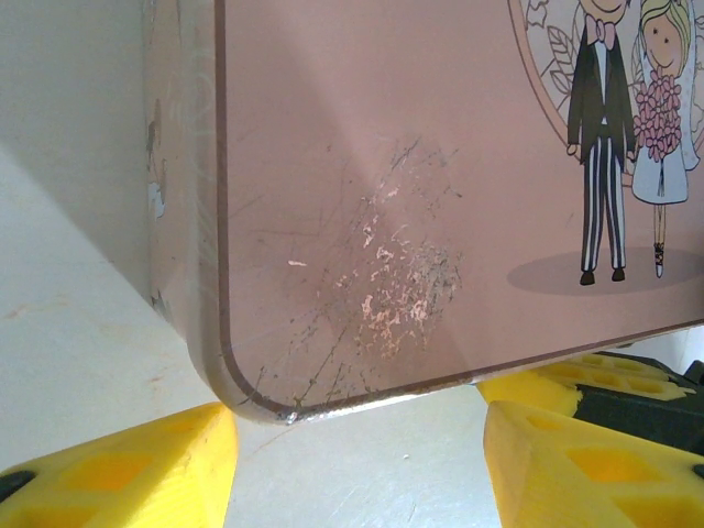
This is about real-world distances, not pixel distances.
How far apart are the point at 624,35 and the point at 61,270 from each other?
0.170 metres

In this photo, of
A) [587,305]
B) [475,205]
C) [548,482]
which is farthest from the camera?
[587,305]

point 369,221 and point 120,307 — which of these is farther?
point 120,307

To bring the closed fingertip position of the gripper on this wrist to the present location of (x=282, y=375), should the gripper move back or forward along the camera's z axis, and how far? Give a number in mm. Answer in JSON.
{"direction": "back", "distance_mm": 24}

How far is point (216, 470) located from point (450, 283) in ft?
0.191

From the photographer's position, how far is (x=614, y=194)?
0.386 ft

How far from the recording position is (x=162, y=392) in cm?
13.7

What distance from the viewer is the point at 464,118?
0.291 ft

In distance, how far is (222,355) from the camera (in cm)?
6.5

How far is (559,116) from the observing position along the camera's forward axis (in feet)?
0.343

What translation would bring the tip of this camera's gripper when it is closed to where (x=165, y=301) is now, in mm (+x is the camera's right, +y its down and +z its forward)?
(-53, -24, 24)

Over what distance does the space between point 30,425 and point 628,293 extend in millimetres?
173

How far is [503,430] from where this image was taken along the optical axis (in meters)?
0.083

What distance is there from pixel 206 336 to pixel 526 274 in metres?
0.072

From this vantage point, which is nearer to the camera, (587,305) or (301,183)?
(301,183)

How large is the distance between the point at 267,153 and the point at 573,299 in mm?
85

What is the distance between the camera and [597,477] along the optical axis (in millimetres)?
71

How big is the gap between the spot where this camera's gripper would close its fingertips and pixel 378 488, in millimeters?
109

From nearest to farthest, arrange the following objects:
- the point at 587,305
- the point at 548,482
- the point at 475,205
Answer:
the point at 548,482 → the point at 475,205 → the point at 587,305

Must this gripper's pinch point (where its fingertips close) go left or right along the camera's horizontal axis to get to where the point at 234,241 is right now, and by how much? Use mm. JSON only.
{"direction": "left", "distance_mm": 19}

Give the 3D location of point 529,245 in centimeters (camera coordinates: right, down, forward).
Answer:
(4.1, -0.4, 10.0)

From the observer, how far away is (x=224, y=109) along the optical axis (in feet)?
0.211

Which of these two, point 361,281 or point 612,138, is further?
point 612,138

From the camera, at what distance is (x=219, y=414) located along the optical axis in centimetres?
8.5

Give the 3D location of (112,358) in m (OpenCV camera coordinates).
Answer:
(-0.072, 0.029, 0.129)

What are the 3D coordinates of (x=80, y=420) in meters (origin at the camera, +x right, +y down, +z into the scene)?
(-0.080, 0.046, 0.126)
